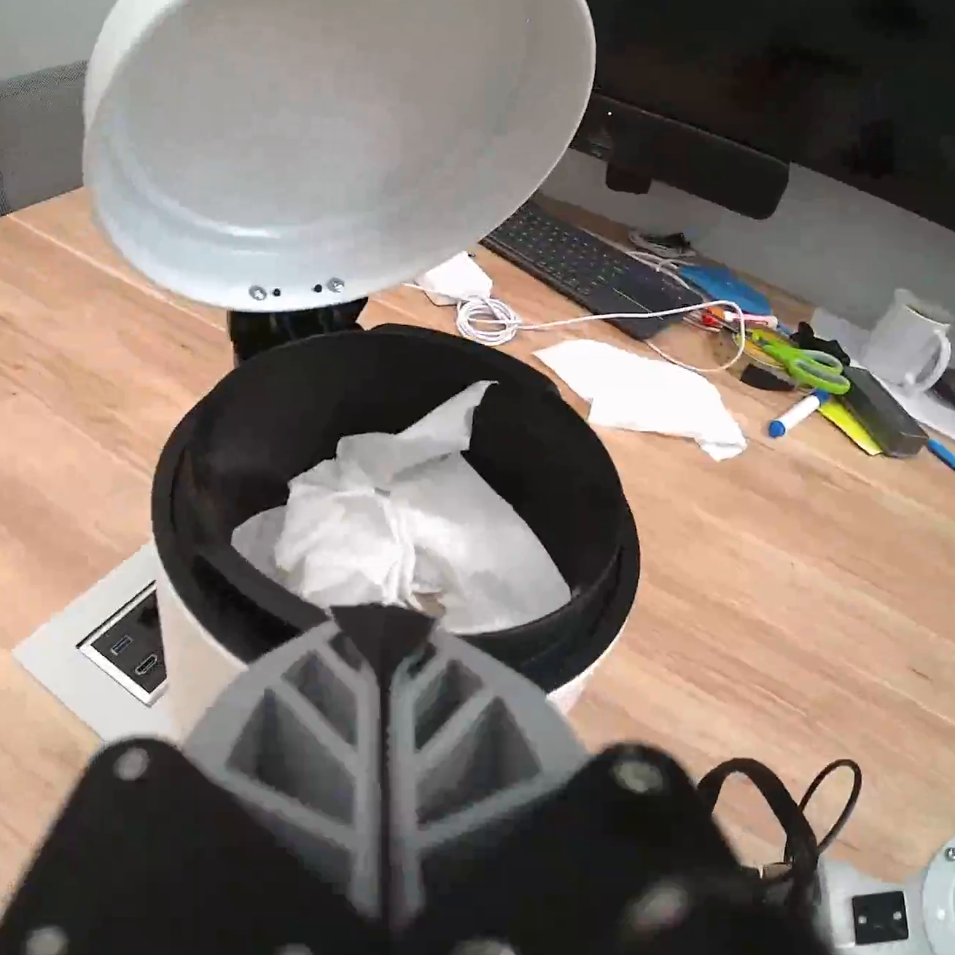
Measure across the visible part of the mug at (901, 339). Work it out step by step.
True span ≈ 9.8 cm
Edges: (875, 326), (948, 363)
Span in pixels = sqrt((948 - 875)^2 + (363 - 326)^2) = 82 px
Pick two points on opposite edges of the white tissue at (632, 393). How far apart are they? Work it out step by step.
True span ≈ 18.7 cm
Edges: (553, 370), (738, 425)
Span in pixels = sqrt((738 - 553)^2 + (425 - 370)^2) = 193 px
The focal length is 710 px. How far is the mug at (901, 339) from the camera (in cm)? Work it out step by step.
Depth = focal length * true span / span in pixels = 710 * 9.8 / 82 = 84.9 cm
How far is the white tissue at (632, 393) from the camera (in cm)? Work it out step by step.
Depth = focal length * true span / span in pixels = 710 * 18.7 / 193 = 68.8 cm
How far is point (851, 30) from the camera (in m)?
0.680
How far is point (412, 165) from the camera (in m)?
0.296
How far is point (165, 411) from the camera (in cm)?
60.4
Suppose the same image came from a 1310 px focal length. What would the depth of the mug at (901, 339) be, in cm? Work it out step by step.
Depth = focal length * true span / span in pixels = 1310 * 9.8 / 82 = 156.6 cm
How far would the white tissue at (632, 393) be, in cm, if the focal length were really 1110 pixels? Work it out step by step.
Depth = focal length * true span / span in pixels = 1110 * 18.7 / 193 = 107.5 cm
